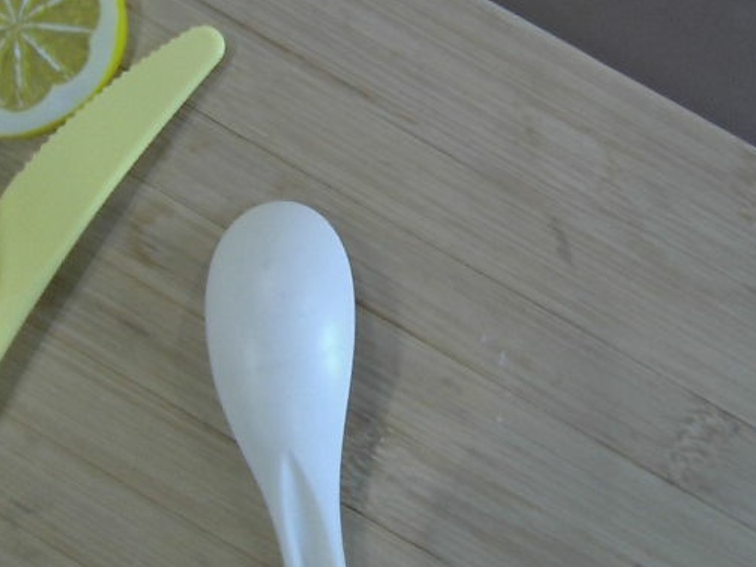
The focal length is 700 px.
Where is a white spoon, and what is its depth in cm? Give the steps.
Pixel: (278, 307)
Endpoints: (280, 202), (280, 546)
Size in pixels = 546 − 202 = 344 px
Actual size ≈ 8.5 cm
Depth = focal length × actual size ÷ size in pixels = 700 × 8.5 ÷ 344 = 17.3 cm
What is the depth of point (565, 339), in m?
0.185
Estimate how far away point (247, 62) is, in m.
0.189
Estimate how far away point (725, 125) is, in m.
0.191
